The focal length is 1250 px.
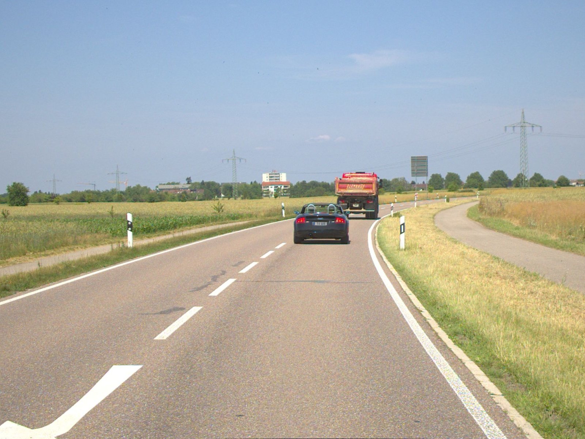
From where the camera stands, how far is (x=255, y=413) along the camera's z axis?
28.7 ft

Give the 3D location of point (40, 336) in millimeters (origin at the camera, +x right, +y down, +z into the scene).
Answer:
(-2721, 1251, 13582)

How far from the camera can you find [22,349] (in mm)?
12363

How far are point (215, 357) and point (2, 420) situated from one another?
11.5ft

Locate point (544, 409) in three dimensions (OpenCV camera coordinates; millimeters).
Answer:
(1843, 1375, 9128)

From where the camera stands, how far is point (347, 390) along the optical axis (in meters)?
9.82

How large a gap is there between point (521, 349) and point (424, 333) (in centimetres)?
223

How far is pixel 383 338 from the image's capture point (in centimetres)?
1345

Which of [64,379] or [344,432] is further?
[64,379]

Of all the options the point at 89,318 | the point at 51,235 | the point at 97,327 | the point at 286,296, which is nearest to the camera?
the point at 97,327

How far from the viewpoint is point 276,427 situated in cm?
824

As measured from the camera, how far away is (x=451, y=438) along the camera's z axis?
319 inches

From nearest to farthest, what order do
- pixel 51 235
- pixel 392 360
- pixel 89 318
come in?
1. pixel 392 360
2. pixel 89 318
3. pixel 51 235

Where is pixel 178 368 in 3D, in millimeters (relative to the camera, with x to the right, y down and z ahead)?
(-1002, 1303, 11089)

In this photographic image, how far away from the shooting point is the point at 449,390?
9.98 metres

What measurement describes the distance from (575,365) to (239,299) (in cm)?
816

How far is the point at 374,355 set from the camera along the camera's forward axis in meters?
12.0

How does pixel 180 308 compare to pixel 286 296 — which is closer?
pixel 180 308

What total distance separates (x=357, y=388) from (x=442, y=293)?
351 inches

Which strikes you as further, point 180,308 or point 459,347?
point 180,308

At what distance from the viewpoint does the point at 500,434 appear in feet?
26.9

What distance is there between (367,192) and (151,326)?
63.7 m

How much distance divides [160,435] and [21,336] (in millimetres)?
5874
